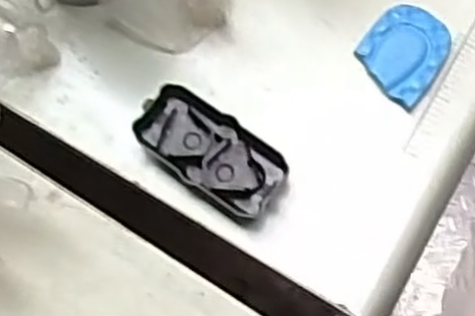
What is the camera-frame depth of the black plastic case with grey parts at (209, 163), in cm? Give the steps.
Edges: (145, 104), (274, 204)
Real span across the line of sight ~ 11.6 cm
Apparent span = sqrt((274 - 145)**2 + (204 - 104)**2) = 163 px
Focal length ~ 770 px
Depth = focal length * real span / apparent span = 770 * 11.6 / 163 = 54.8 cm
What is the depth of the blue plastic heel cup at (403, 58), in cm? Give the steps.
Edges: (438, 18), (379, 90)
Real span across the line of sight ~ 7.1 cm
Apparent span = sqrt((438 - 379)**2 + (90 - 18)**2) = 93 px
Depth = focal length * real span / apparent span = 770 * 7.1 / 93 = 58.8 cm
